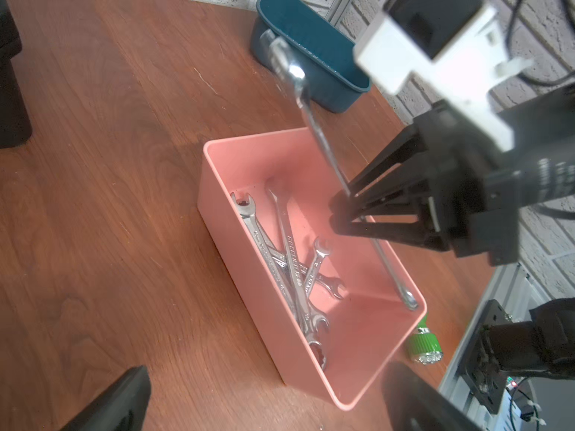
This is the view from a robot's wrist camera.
The Euclidean distance from the gripper fingertips to the pink storage box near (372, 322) is 22.8 cm.
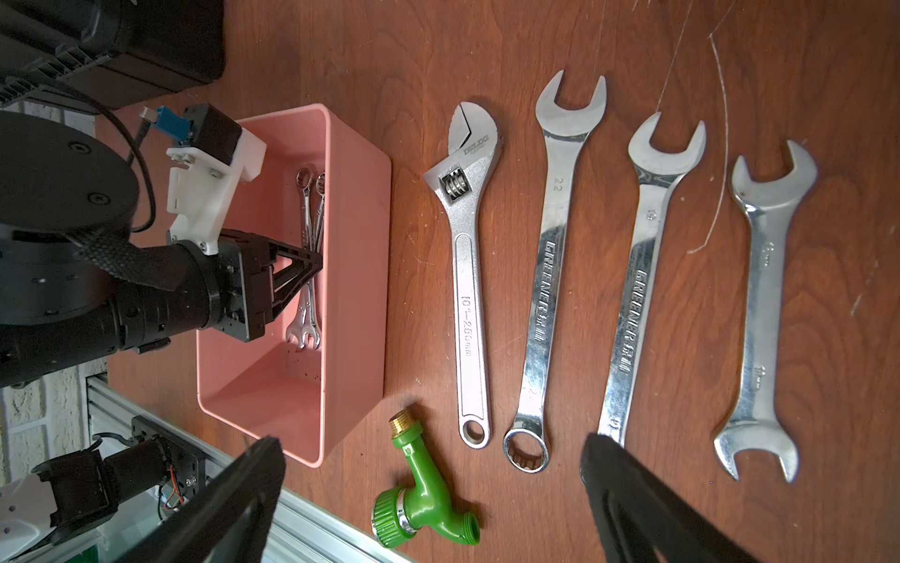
The Euclidean distance from the gripper fingertips to the green tap fitting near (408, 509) is 20.4 cm.
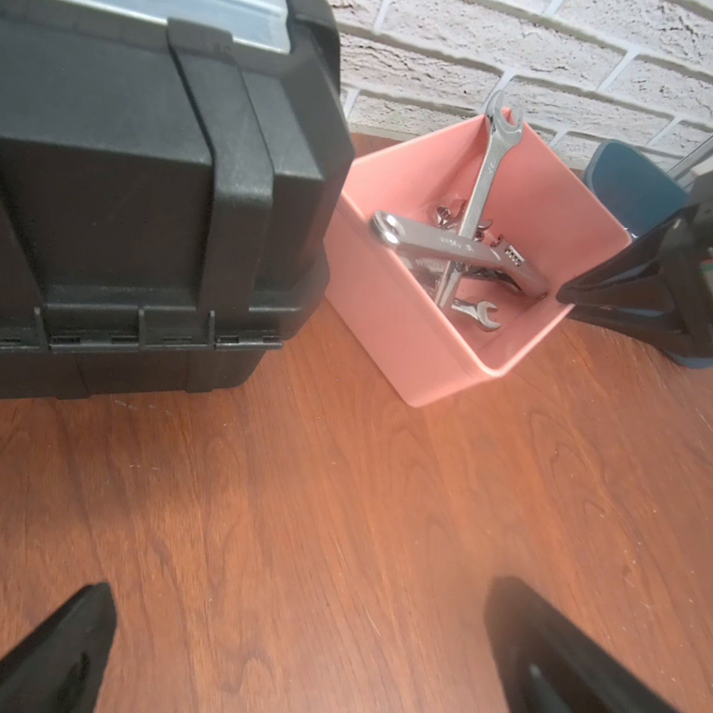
The Euclidean distance from the gripper fingertips to the pink storage box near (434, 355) is 18.8 cm.
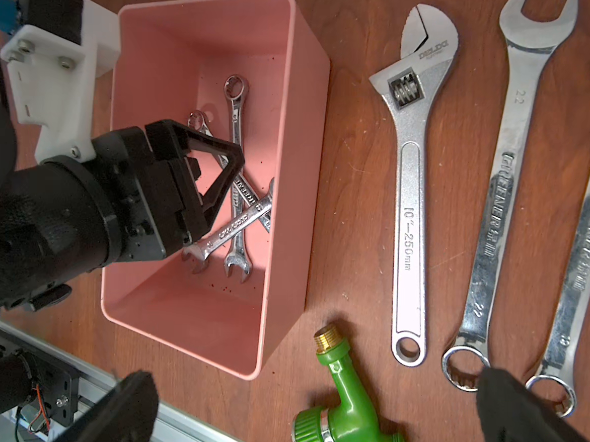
The Euclidean distance from the gripper fingertips to the green plastic tap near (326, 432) is 20.0 cm.
